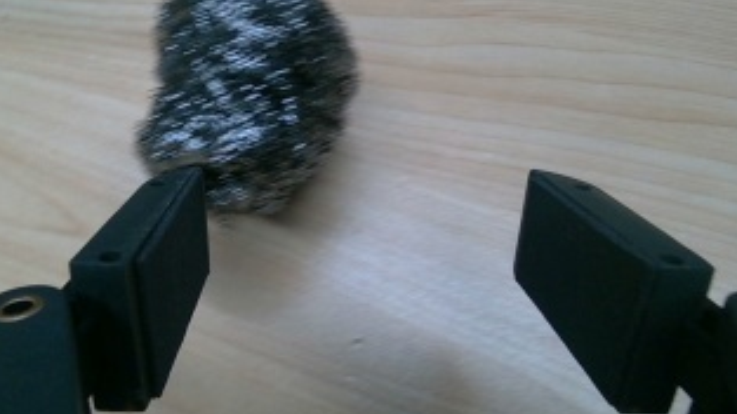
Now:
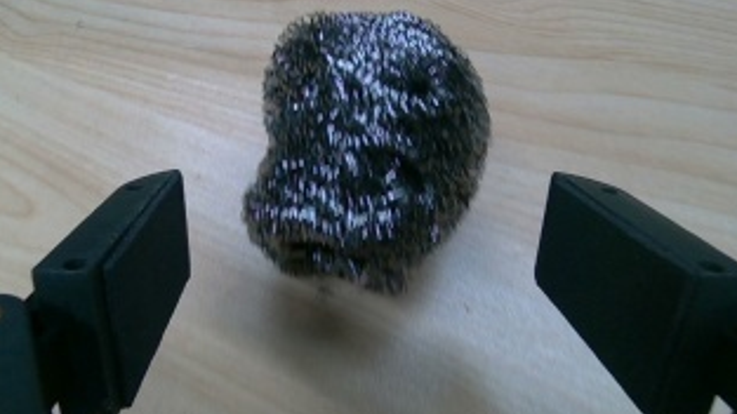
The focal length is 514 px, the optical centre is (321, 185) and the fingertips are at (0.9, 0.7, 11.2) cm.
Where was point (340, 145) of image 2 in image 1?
[206, 73]
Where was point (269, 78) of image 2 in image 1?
[156, 33]
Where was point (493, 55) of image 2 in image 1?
[385, 19]
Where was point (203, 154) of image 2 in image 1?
[119, 121]
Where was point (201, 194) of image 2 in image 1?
[117, 155]
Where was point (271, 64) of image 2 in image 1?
[156, 20]
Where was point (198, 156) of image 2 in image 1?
[115, 123]
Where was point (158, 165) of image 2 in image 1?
[79, 135]
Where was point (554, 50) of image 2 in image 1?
[440, 11]
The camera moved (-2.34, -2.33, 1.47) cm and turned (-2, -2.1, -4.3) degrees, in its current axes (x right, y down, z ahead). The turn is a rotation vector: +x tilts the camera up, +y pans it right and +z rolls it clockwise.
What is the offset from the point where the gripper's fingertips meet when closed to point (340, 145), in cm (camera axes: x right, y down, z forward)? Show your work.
Match in image 1: (206, 73)
Lens distortion: small
Corrected for the turn = (206, 73) rotated by (2, 2.1, 4.3) degrees = (234, 47)
Disparity in x = 234 − 340 = -106 px
Pixels from centre = 234 − 321 = -87 px
Depth = (focal length × move right − pixels from centre × move ahead) ÷ disparity = (514 × (-2.34) − (-87) × 1.47) ÷ (-106) = (-1202.76 − (-127.89)) ÷ (-106) = -1074.87 ÷ (-106) = 10.1 cm
Right of the camera = (x − centre x) × depth ÷ focal length = (340 − 321) × 10.1 ÷ 514 = 0.4 cm
Down from the camera = (y − centre y) × depth ÷ focal length = (145 − 185) × 10.1 ÷ 514 = -0.8 cm
From the fingertips = (right, down, depth) − fingertips = (0.4, -0.8, 10.1) − (0.9, 0.7, 11.2) = (-0.5, -1.5, -1.1) cm
Would the fingertips close on that exact spot? maybe
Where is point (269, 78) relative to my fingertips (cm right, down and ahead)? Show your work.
Match in image 1: (156, 33)
Lens distortion: small
Corrected for the turn = (156, 33) rotated by (2, 2.1, 4.3) degrees = (187, 4)
Disparity in x = 187 − 269 = -82 px
Pixels from centre = 187 − 321 = -134 px
Depth = (focal length × move right − pixels from centre × move ahead) ÷ disparity = (514 × (-2.34) − (-134) × 1.47) ÷ (-82) = (-1202.76 − (-196.98)) ÷ (-82) = -1005.78 ÷ (-82) = 12.3 cm
Right of the camera = (x − centre x) × depth ÷ focal length = (269 − 321) × 12.3 ÷ 514 = -1.2 cm
Down from the camera = (y − centre y) × depth ÷ focal length = (78 − 185) × 12.3 ÷ 514 = -2.6 cm
From the fingertips = (right, down, depth) − fingertips = (-1.2, -2.6, 12.3) − (0.9, 0.7, 11.2) = (-2.1, -3.3, 1.1) cm
Would the fingertips close on that exact spot? no
